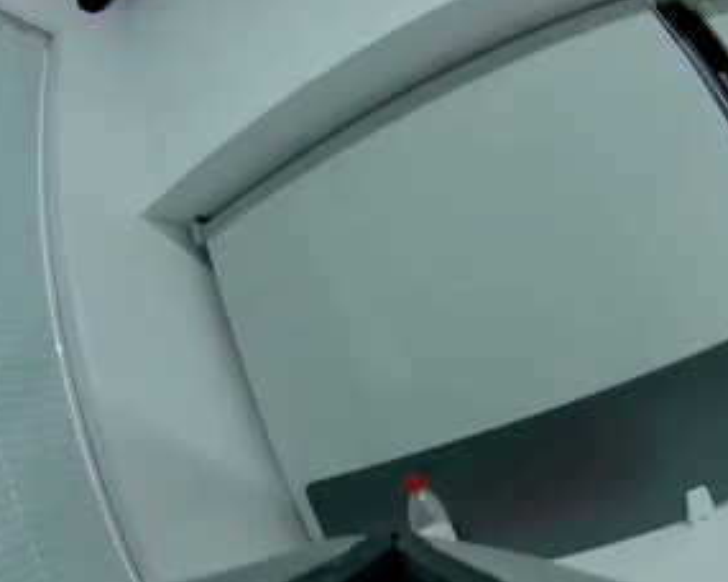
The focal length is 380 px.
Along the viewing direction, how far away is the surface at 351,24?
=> 79.6cm
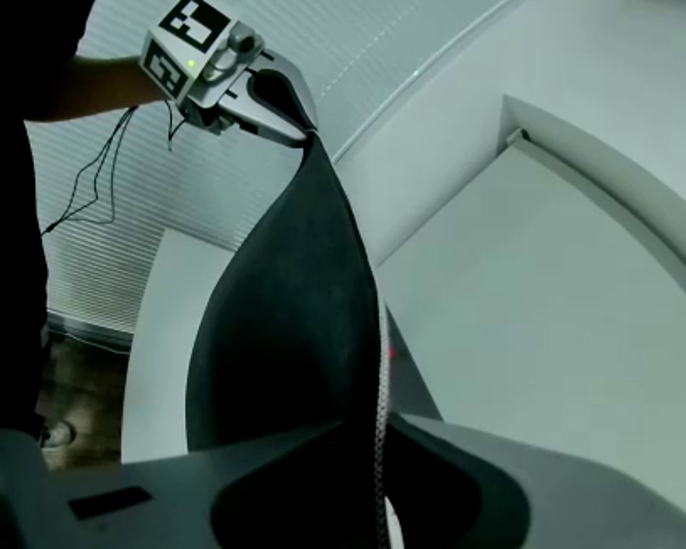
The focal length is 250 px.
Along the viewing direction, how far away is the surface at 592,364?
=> 45.0cm
